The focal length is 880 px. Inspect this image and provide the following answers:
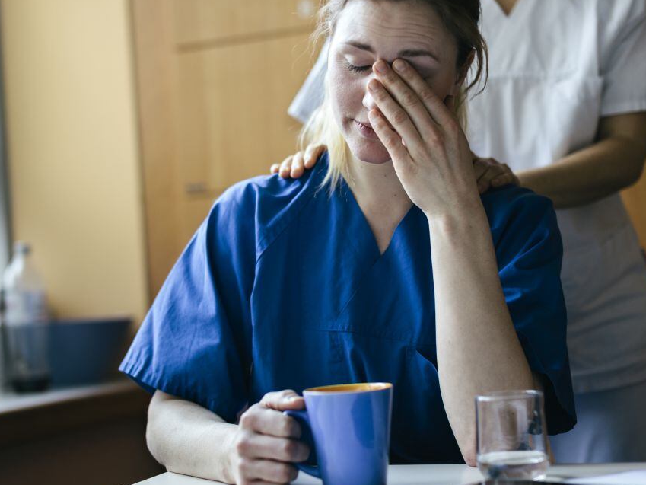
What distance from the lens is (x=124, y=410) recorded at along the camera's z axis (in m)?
2.28

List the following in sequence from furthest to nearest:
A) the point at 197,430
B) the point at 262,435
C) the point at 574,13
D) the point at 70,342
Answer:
the point at 70,342 > the point at 574,13 > the point at 197,430 > the point at 262,435

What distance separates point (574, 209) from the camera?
1.47m

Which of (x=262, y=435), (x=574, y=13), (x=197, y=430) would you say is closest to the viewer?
(x=262, y=435)

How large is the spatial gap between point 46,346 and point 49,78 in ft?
2.71

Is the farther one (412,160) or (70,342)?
(70,342)

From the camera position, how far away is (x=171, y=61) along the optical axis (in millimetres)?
2519

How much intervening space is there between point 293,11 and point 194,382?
61.4 inches

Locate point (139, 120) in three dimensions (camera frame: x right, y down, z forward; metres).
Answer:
(-0.53, -0.35, 2.55)

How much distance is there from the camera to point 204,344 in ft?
3.52

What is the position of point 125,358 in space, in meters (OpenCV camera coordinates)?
(-0.25, 0.15, 1.12)

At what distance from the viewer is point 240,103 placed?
2446 millimetres

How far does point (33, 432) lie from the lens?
2002mm

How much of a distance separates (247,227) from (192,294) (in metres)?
0.12

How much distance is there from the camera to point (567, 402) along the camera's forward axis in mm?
1002

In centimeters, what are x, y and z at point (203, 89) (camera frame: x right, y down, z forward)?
(-34, -43, 249)

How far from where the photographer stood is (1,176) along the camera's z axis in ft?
8.80

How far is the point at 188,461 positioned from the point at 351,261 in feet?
1.09

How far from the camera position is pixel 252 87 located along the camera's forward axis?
8.01ft

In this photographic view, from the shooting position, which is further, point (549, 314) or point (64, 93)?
point (64, 93)

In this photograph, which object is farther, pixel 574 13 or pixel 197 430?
pixel 574 13

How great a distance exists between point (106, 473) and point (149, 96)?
41.3 inches

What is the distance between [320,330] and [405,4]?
1.38ft
